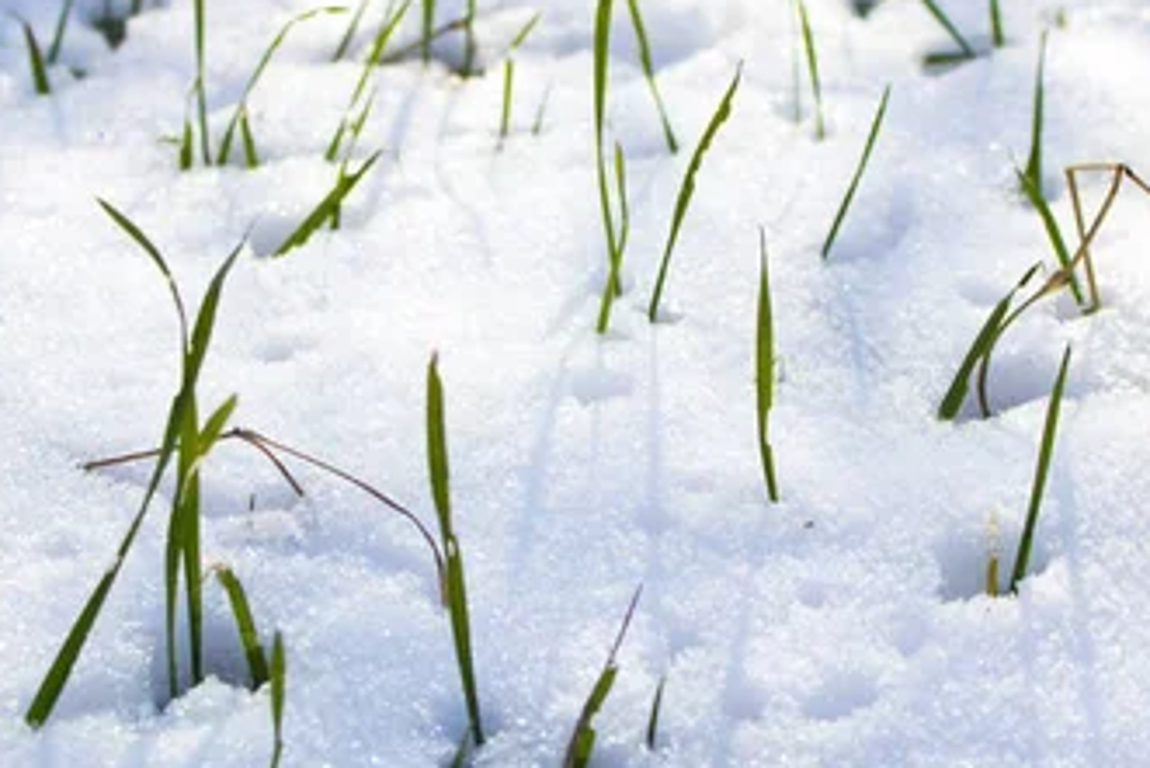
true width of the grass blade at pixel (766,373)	5 mm
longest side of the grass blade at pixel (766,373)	59 mm
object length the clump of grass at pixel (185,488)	106 mm
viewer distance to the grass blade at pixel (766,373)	496 mm
